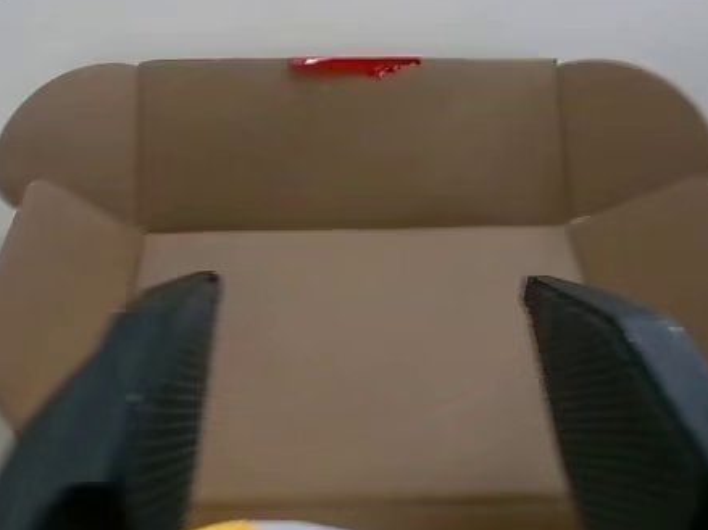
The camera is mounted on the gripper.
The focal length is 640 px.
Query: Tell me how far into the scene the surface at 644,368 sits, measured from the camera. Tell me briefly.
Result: Its depth is about 6.7 centimetres.
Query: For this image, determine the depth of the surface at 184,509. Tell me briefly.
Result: Estimated at 7.7 centimetres.
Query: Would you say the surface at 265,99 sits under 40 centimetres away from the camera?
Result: Yes
